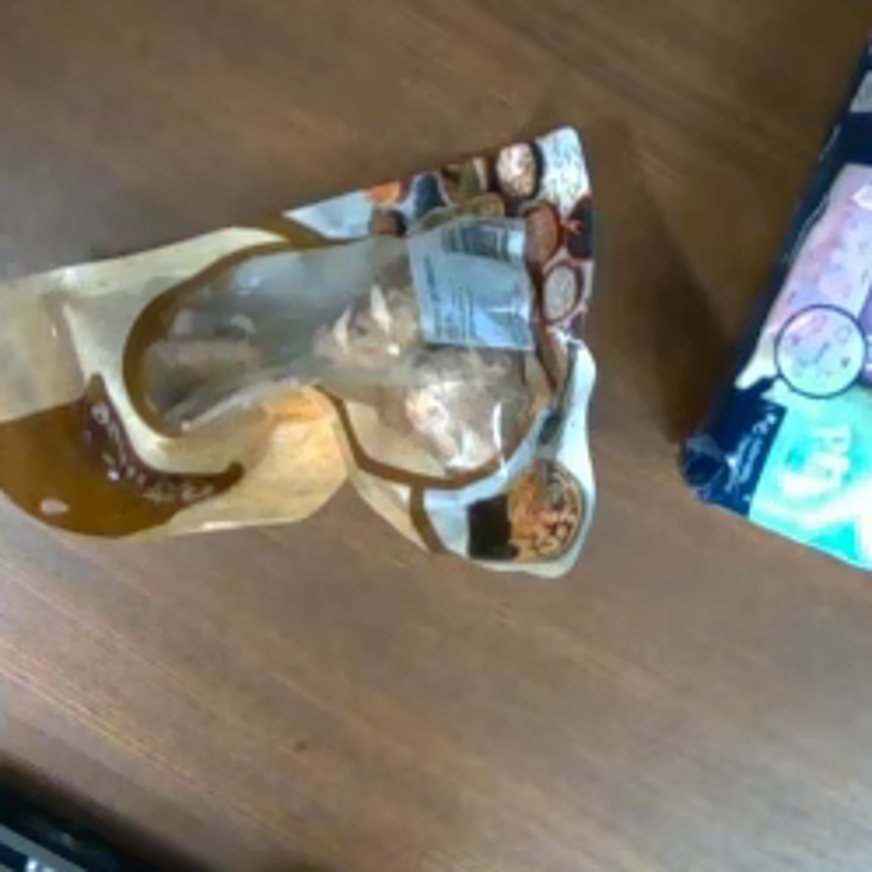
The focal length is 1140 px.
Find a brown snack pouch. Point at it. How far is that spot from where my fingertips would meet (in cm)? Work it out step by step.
Where the fingertips would meet: pixel (561, 767), depth: about 9.5 cm
Brown snack pouch: pixel (330, 344), depth: about 35.7 cm
Forward = object depth - fingertip depth = 35.7 - 9.5 = 26.2 cm
Right of the fingertips: about -7.5 cm
Down from the fingertips: about -4.0 cm
Total distance = sqrt(forward^2 + right^2 + down^2) = sqrt(26.2^2 + (-7.5)^2 + (-4.0)^2) = 27.5 cm
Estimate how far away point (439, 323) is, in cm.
34.8
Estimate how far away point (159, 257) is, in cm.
37.7
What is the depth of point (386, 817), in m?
0.42
